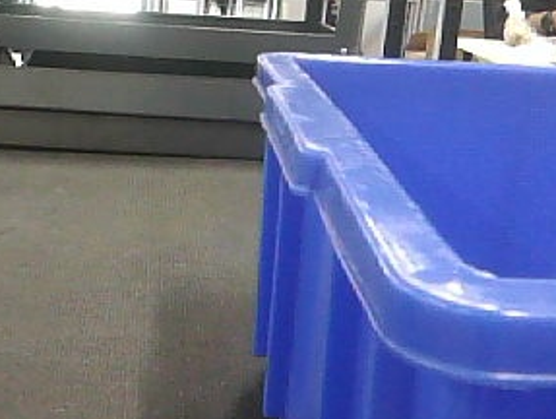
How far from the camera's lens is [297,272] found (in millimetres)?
397

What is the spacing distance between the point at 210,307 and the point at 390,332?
0.425 m

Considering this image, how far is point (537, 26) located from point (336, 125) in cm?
249.7

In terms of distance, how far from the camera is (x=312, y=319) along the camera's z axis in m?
0.342

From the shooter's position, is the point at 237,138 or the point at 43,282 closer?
the point at 43,282

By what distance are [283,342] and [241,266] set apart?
0.892 feet

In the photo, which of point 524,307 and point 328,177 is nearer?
point 524,307

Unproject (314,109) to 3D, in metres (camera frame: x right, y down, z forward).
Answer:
(0.013, -0.036, 0.353)

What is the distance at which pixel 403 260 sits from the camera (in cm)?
20.5

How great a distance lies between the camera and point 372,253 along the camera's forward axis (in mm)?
212

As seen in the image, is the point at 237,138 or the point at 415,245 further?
the point at 237,138

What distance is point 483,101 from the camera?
1.666ft

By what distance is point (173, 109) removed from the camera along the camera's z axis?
95.8cm

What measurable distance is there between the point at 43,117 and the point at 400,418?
0.772 m

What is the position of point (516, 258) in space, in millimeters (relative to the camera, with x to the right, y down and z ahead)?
(125, 27, 532)

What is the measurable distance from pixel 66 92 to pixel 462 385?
2.595 ft

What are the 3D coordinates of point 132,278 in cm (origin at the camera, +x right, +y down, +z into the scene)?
(-10.0, 4.8, 65.3)

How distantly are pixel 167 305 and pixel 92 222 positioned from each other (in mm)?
179

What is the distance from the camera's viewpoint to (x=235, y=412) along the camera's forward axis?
48.6 centimetres

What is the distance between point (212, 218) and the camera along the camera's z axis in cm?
79.3

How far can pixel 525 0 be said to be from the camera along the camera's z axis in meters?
2.824

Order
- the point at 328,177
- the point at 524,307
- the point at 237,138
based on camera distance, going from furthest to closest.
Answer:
1. the point at 237,138
2. the point at 328,177
3. the point at 524,307

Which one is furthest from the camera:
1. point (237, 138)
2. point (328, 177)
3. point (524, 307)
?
point (237, 138)
